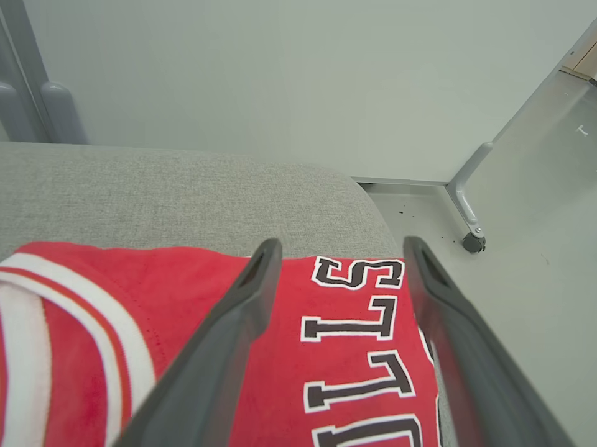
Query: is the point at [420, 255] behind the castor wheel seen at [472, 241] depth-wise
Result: No.
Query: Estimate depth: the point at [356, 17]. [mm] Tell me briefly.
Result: Close to 509 millimetres.
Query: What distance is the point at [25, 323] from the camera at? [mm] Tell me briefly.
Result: Roughly 148 millimetres from the viewpoint.
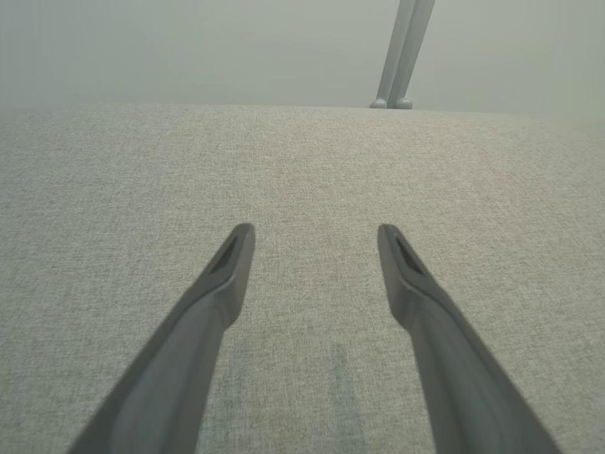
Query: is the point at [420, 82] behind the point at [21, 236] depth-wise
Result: Yes.
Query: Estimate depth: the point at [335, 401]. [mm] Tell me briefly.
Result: Close to 140 millimetres.
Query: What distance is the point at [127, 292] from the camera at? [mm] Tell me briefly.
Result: Roughly 167 millimetres from the viewpoint.
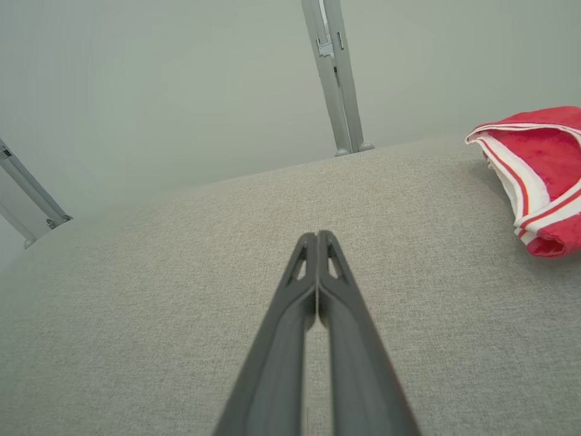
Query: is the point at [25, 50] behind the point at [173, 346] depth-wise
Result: Yes.
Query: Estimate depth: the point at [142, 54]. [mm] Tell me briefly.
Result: Close to 709 millimetres.
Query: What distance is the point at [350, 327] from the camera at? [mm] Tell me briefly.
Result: Roughly 68 millimetres from the viewpoint.
